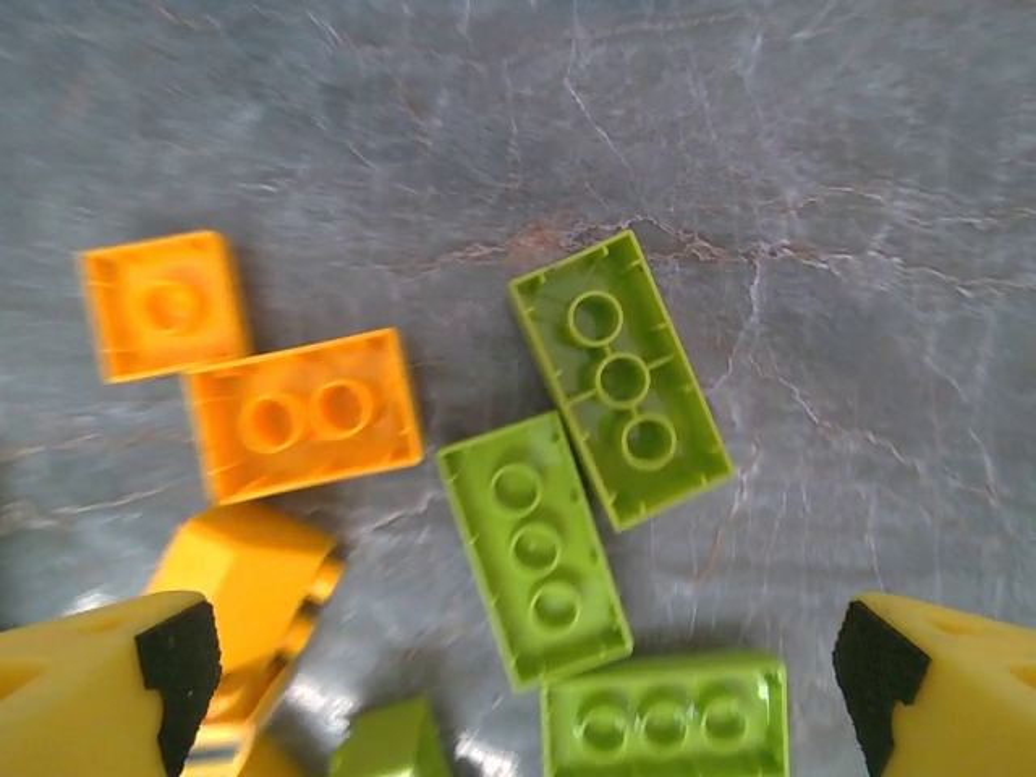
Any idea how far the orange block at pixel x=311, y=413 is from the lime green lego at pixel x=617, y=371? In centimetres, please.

Roughly 7 centimetres.

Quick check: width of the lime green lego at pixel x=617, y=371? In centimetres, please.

3 centimetres wide.

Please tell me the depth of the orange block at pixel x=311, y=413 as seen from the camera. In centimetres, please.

Around 15 centimetres.

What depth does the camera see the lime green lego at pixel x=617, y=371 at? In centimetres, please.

15 centimetres, roughly.

